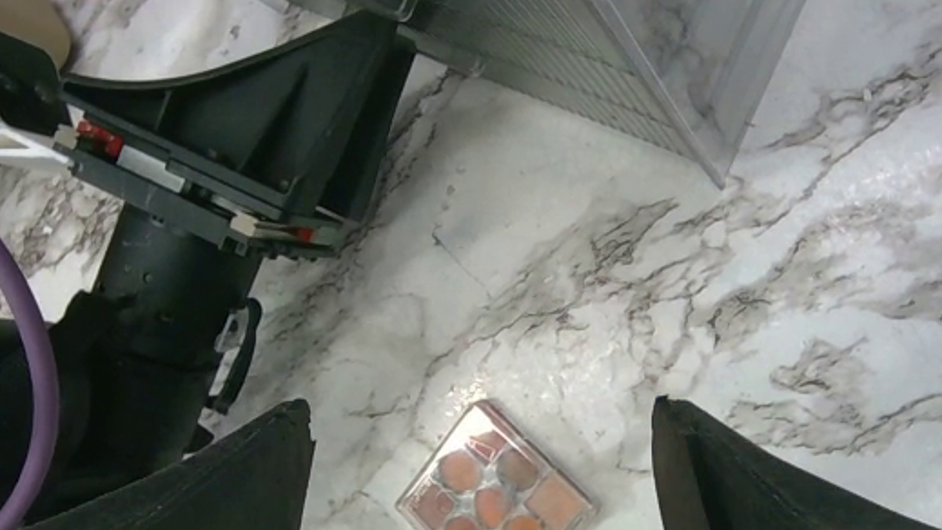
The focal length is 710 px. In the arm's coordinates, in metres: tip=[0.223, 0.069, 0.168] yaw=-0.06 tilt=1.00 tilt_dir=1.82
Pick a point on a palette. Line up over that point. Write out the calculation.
Palette: at (494, 507)
Going straight down, the gripper lands at: (663, 397)
Offset right in the image ≈ -0.074 m
Offset up in the image ≈ -0.048 m
Image right, in the arm's axes = (cos(yaw), sin(yaw)) = (cos(-0.06), sin(-0.06)) = (0.998, -0.060)
Image up, in the arm's axes = (-sin(yaw), cos(yaw)) = (0.060, 0.998)
Move = offset right × image right + offset up × image up = -0.074 × (0.998, -0.060) + (-0.048) × (0.060, 0.998) = (-0.077, -0.043) m
Goal = tip + move = (0.223, 0.069) + (-0.077, -0.043) = (0.146, 0.026) m
Distance to move = √((-0.077)² + (-0.043)²) = 0.088 m
Already lined up (within 0.02 m)? 0.088 ≥ 0.02, so no
